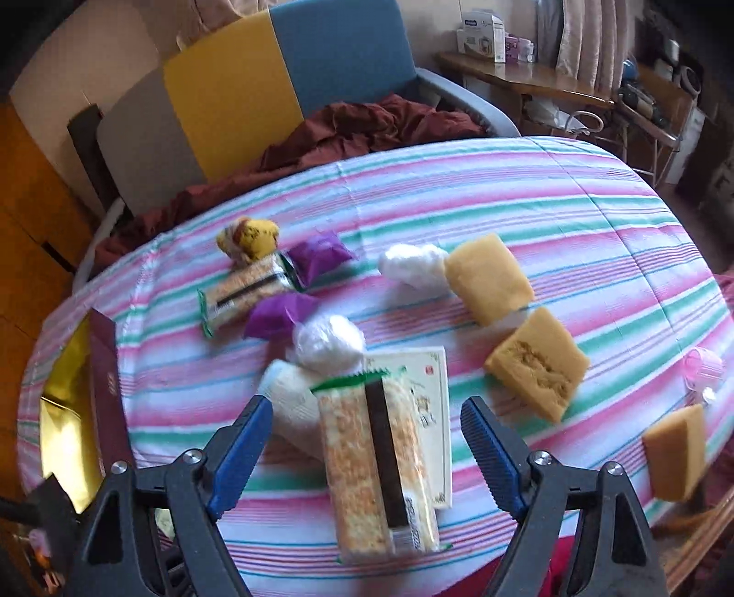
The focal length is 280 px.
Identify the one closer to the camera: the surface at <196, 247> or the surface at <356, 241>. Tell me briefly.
Closer: the surface at <356, 241>
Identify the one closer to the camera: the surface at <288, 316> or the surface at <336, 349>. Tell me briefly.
Closer: the surface at <336, 349>
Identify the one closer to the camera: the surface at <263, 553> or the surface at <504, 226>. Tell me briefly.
Closer: the surface at <263, 553>
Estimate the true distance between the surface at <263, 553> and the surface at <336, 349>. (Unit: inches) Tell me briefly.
They're about 7.1 inches apart.
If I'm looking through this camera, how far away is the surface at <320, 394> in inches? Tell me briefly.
The depth is 5.9 inches.
